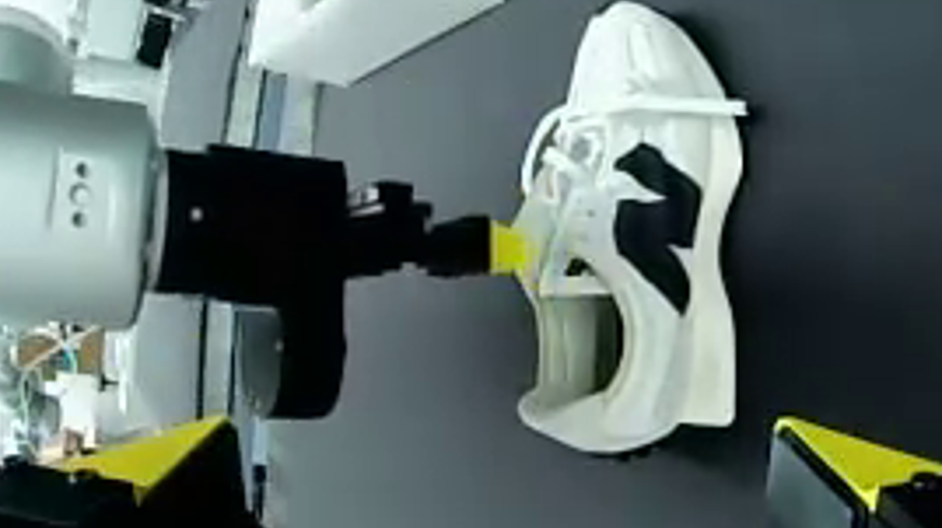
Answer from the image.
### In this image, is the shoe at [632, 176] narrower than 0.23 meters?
yes

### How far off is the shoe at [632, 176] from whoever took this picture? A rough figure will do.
About 0.42 meters.

